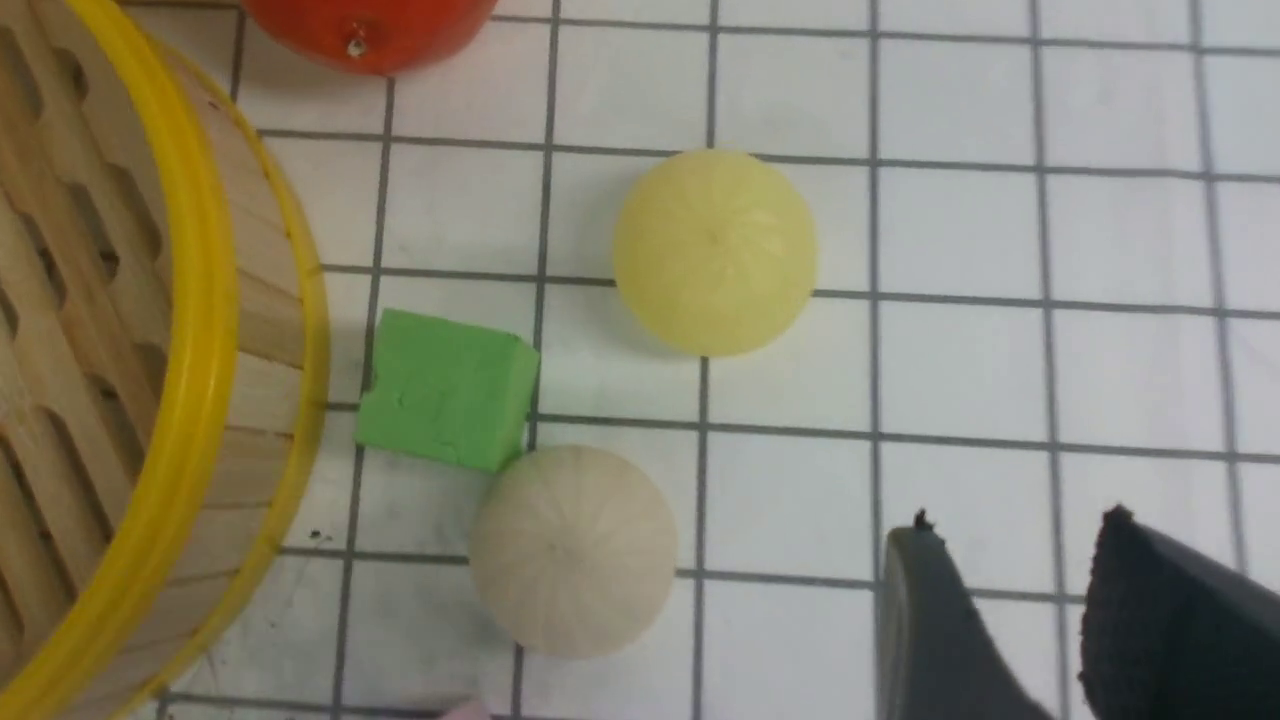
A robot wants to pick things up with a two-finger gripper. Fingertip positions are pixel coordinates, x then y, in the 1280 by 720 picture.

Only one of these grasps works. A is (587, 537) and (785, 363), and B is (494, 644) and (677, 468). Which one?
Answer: B

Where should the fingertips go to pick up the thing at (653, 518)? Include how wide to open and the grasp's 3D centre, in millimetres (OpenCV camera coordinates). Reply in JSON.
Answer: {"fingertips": [[419, 576], [612, 392]], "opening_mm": 71, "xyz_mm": [-38, 29, 246]}

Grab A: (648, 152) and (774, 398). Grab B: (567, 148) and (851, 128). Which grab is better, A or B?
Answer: A

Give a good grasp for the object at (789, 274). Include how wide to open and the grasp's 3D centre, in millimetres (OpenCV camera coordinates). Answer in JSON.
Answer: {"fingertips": [[577, 257], [849, 282]], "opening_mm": 77, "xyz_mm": [15, -30, 254]}

